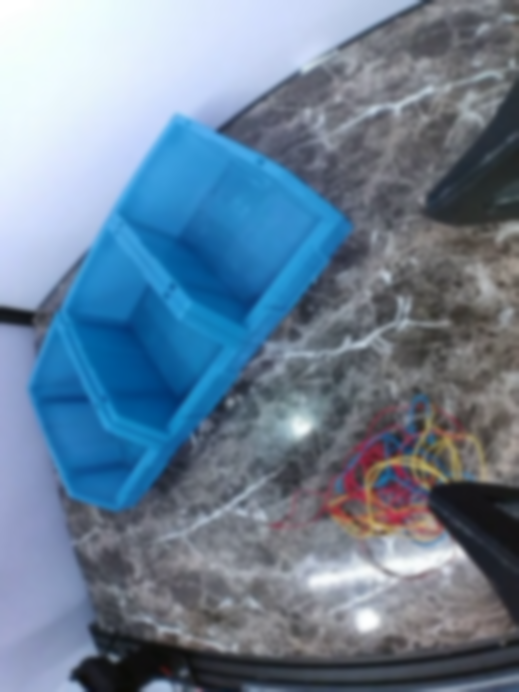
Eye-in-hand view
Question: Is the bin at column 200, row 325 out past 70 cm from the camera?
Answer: no

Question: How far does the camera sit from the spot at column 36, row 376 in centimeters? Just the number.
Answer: 50.0

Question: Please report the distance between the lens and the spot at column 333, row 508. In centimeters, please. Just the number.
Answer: 34.8

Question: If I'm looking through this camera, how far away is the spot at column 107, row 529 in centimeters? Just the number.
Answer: 55.1

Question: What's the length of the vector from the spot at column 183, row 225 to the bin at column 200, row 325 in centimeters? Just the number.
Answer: 22.0

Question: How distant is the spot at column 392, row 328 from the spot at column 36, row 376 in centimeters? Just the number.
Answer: 49.3

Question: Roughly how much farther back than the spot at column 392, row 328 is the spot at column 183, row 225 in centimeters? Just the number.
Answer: 15.8

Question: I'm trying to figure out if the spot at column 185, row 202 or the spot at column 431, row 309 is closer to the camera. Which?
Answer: spot at column 431, row 309

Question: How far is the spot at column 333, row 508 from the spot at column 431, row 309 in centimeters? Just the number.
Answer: 21.6

